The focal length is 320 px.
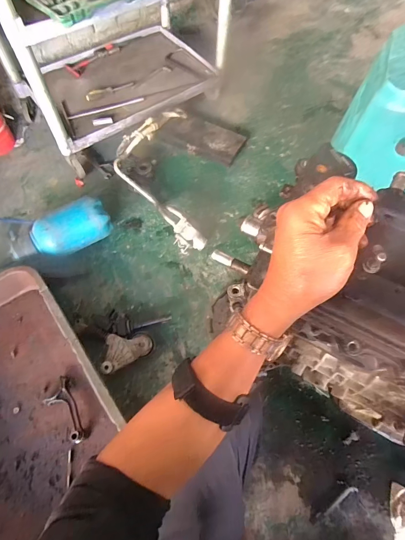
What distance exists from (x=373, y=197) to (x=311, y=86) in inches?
53.23

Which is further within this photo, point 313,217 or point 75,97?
point 75,97

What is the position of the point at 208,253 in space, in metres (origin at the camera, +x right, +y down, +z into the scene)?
(0.019, -0.052, 0.979)

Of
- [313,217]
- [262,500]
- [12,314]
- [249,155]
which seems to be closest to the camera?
[313,217]

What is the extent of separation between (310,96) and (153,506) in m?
1.51

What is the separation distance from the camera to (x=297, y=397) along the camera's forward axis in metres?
0.81

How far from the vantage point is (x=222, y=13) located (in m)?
1.02

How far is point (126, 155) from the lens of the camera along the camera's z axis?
1052mm

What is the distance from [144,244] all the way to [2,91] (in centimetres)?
81.7

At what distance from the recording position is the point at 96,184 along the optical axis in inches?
43.04

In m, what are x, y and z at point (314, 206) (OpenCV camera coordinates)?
(0.089, -0.050, 0.252)

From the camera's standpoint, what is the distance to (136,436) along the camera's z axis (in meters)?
0.27

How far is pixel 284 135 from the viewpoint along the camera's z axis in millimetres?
1241

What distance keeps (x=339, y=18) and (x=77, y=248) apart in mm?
1774

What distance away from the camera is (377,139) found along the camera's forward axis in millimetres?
741

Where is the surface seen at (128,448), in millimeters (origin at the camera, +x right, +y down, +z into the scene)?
(-63, 152, 270)

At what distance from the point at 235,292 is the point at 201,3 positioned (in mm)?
1564

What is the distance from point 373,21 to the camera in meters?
1.52

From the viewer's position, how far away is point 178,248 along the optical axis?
992 millimetres

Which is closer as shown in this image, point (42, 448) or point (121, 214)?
point (42, 448)

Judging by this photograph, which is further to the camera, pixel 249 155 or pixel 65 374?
pixel 249 155

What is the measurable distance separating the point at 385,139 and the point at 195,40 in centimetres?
126.2

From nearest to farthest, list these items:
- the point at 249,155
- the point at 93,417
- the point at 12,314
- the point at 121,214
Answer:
the point at 93,417, the point at 12,314, the point at 121,214, the point at 249,155
